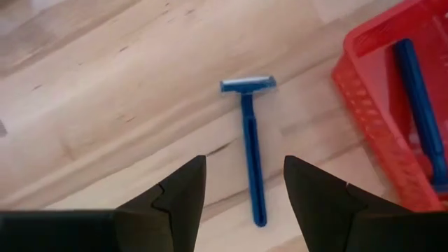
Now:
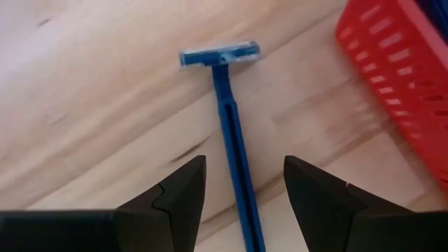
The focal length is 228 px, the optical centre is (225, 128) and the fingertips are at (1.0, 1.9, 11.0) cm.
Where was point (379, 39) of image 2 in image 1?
[356, 89]
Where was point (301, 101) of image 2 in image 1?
[303, 118]
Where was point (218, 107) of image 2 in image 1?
[243, 120]
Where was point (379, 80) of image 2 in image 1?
[359, 112]
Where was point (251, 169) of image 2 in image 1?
[262, 164]
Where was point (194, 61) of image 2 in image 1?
[230, 89]
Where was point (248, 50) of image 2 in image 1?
[267, 84]
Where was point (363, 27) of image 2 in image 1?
[347, 78]
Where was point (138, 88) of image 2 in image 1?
[185, 102]
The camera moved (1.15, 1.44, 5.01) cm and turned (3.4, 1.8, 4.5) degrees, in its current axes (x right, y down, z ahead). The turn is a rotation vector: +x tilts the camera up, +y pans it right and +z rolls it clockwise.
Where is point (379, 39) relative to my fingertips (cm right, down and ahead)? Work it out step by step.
Match in image 1: (356, 89)
Lens distortion: small
Without the rotation = (356, 89) rotated by (-3.4, -1.8, -4.5) degrees = (343, 94)
Disparity in y = 94 - 39 = 55 px
Pixels from centre = 94 - 128 = -34 px
Depth = (focal length · move down - pixels from centre · move ahead) / disparity = (228 · 1.44 - (-34) · 5.01) / 55 = (328.32 - (-170.34)) / 55 = 498.66 / 55 = 9.1 cm
Right of the camera = (x - centre x) · depth / focal length = (379 - 225) · 9.1 / 228 = 6.1 cm
Down from the camera = (y - centre y) · depth / focal length = (39 - 128) · 9.1 / 228 = -3.6 cm
Offset = (right, down, depth) - fingertips = (6.1, -3.6, 9.1) - (1.0, 1.9, 11.0) = (5.1, -5.5, -1.9) cm
Would closing now pinch that exact spot? no
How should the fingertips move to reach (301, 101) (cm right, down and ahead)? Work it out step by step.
Match in image 1: (303, 118)
Lens distortion: small
Without the rotation = (303, 118) rotated by (-3.4, -1.8, -4.5) degrees = (294, 126)
Disparity in y = 126 - 101 = 25 px
Pixels from centre = 126 - 128 = -2 px
Depth = (focal length · move down - pixels from centre · move ahead) / disparity = (228 · 1.44 - (-2) · 5.01) / 25 = (328.32 - (-10.02)) / 25 = 338.34 / 25 = 13.5 cm
Right of the camera = (x - centre x) · depth / focal length = (301 - 225) · 13.5 / 228 = 4.5 cm
Down from the camera = (y - centre y) · depth / focal length = (101 - 128) · 13.5 / 228 = -1.6 cm
Offset = (right, down, depth) - fingertips = (4.5, -1.6, 13.5) - (1.0, 1.9, 11.0) = (3.5, -3.5, 2.5) cm
Would closing now pinch that exact spot? no
